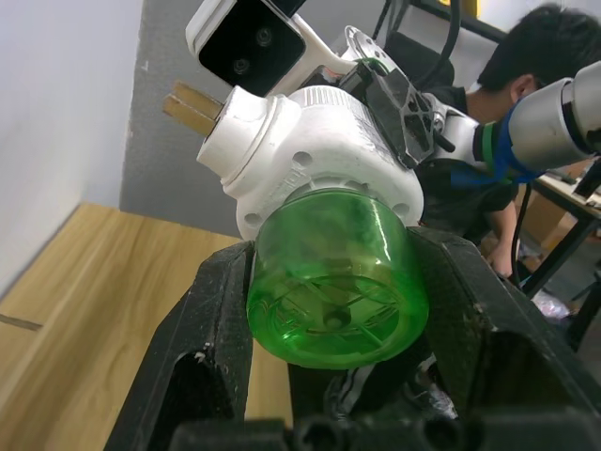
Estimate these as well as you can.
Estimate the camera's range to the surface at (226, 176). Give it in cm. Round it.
11 cm
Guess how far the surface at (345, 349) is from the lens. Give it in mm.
93 mm
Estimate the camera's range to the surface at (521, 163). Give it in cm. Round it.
30 cm
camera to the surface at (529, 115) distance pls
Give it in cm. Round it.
29 cm
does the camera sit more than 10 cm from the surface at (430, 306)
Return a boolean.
false
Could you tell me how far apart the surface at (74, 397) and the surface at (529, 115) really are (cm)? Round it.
40 cm
